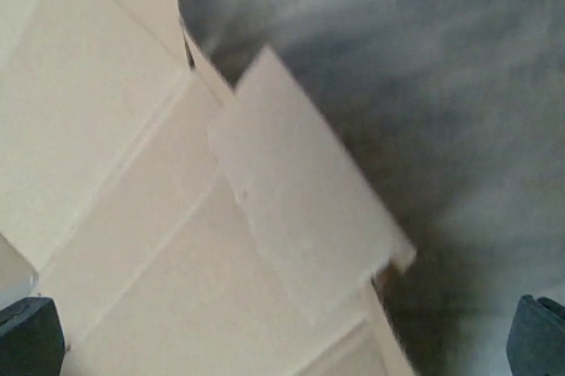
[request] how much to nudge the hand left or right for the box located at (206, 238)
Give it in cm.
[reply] left: 3.7 cm
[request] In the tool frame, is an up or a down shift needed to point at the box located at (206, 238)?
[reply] down
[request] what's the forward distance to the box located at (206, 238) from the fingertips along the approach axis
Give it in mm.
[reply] 121 mm
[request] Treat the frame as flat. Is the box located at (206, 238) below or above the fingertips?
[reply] above
